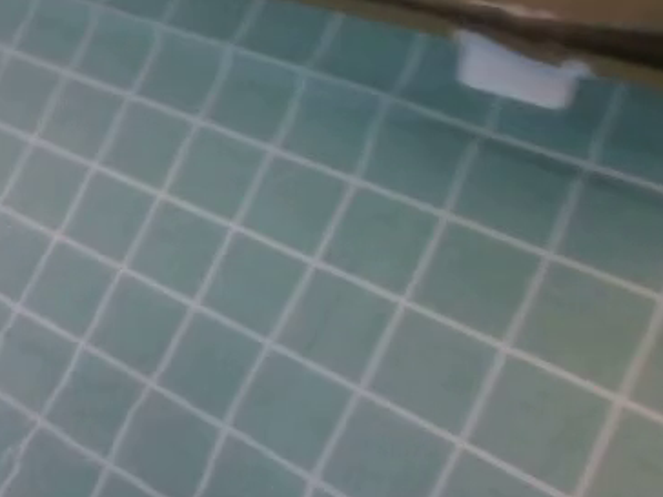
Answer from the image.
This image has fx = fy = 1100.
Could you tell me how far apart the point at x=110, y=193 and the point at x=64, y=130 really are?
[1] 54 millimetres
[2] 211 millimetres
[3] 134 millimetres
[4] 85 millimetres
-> [1] 54 millimetres
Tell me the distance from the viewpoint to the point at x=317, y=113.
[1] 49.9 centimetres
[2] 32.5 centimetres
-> [1] 49.9 centimetres
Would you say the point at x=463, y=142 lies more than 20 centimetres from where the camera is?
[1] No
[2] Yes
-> [2] Yes
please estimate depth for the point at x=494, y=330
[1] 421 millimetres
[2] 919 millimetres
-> [1] 421 millimetres
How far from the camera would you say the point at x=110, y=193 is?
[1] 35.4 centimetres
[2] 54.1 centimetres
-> [2] 54.1 centimetres
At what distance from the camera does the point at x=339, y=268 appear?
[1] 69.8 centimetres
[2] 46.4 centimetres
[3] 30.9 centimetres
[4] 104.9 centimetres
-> [2] 46.4 centimetres
